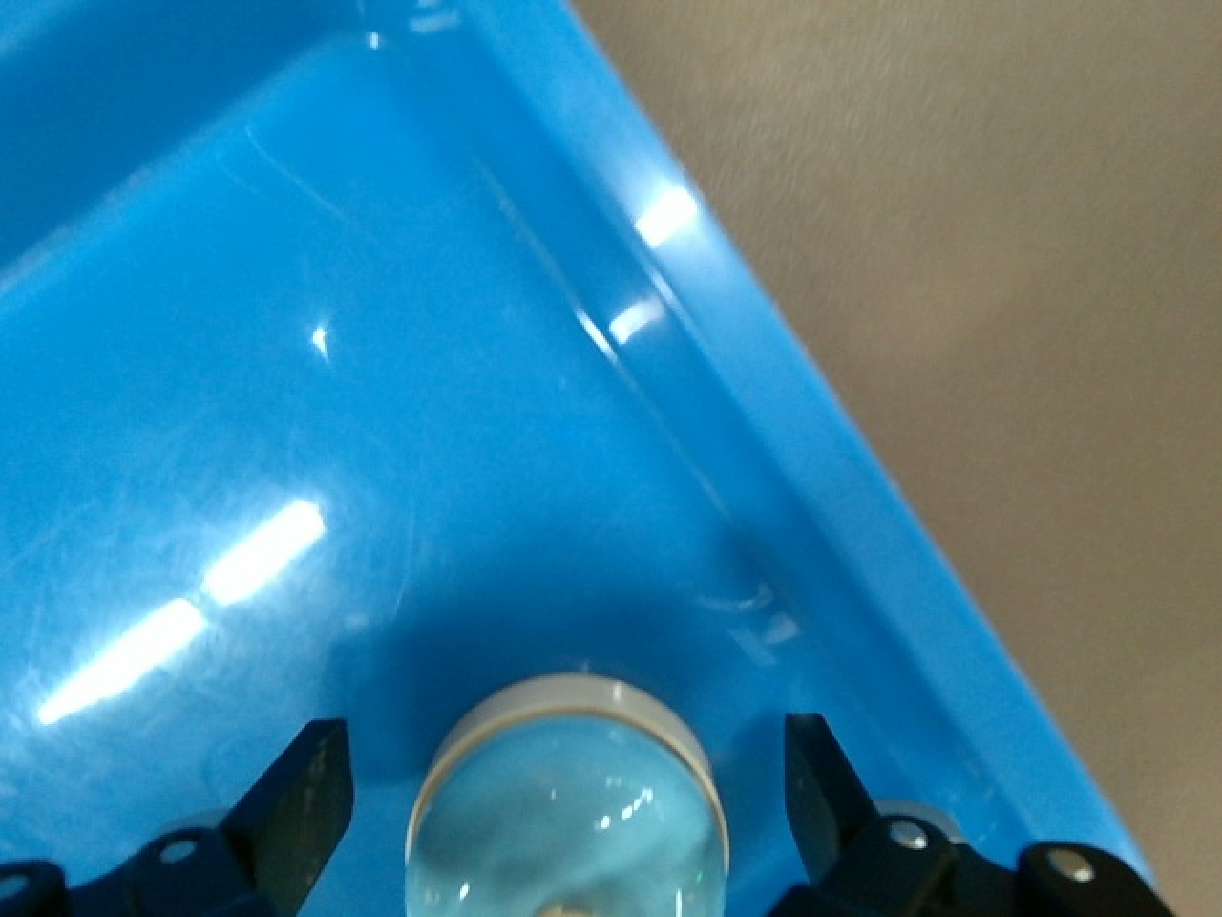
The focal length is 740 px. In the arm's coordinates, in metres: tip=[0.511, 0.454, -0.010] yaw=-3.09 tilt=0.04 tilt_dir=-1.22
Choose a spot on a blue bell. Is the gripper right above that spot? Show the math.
Blue bell: pixel (568, 810)
Spot straight below the gripper: (566, 730)
Offset right in the picture ≈ 0.002 m
Offset up in the picture ≈ -0.003 m
Picture right, in the arm's axes = (cos(yaw), sin(yaw)) = (cos(-3.09), sin(-3.09)) = (-0.999, -0.052)
Picture up, in the arm's axes = (-sin(yaw), cos(yaw)) = (0.052, -0.999)
Move = offset right × picture right + offset up × picture up = 0.002 × (-0.999, -0.052) + (-0.003) × (0.052, -0.999) = (-0.002, 0.003) m
Goal = tip + move = (0.511, 0.454) + (-0.002, 0.003) = (0.509, 0.457) m
Length of the move = √((-0.002)² + 0.003²) = 0.004 m
Lined up (within 0.02 m)? 0.004 < 0.02, so yes
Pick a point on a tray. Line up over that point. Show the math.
Tray: pixel (476, 381)
Spot straight below the gripper: (566, 730)
Offset right in the picture ≈ -0.017 m
Offset up in the picture ≈ 0.078 m
Picture right, in the arm's axes = (cos(yaw), sin(yaw)) = (cos(-3.09), sin(-3.09)) = (-0.999, -0.052)
Picture up, in the arm's axes = (-sin(yaw), cos(yaw)) = (0.052, -0.999)
Move = offset right × picture right + offset up × picture up = -0.017 × (-0.999, -0.052) + 0.078 × (0.052, -0.999) = (0.021, -0.077) m
Goal = tip + move = (0.511, 0.454) + (0.021, -0.077) = (0.532, 0.377) m
Length of the move = √(0.021² + (-0.077)²) = 0.080 m
Lined up before moving (within 0.02 m)? 0.080 ≥ 0.02, so no
